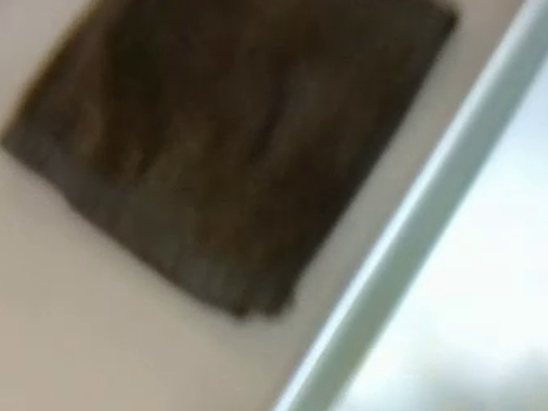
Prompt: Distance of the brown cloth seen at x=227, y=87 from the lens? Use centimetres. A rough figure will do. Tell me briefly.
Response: Looking through the camera, the brown cloth seen at x=227, y=87 is about 25 cm away.

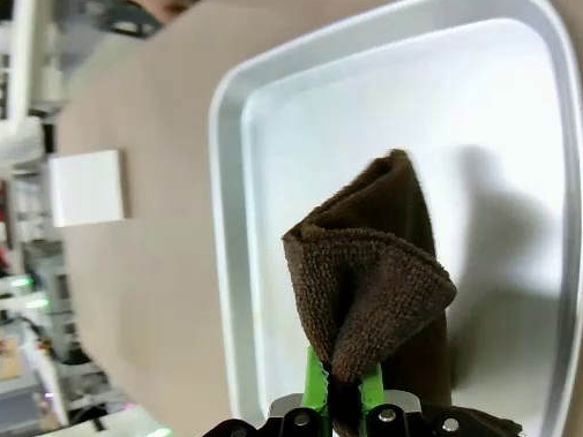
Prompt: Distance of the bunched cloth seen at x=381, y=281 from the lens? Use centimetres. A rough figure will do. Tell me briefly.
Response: Looking through the camera, the bunched cloth seen at x=381, y=281 is about 12 cm away.

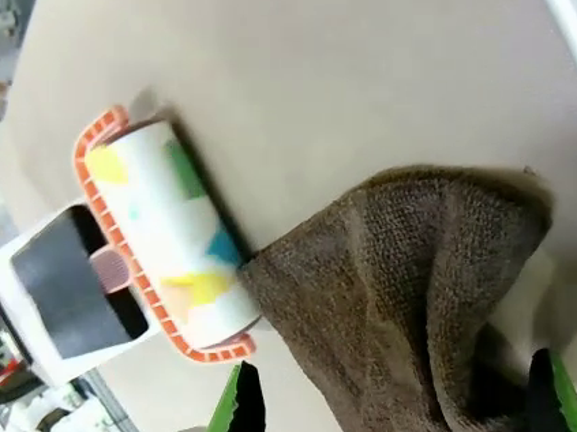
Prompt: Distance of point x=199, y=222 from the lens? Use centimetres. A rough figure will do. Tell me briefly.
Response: Looking through the camera, point x=199, y=222 is about 22 cm away.

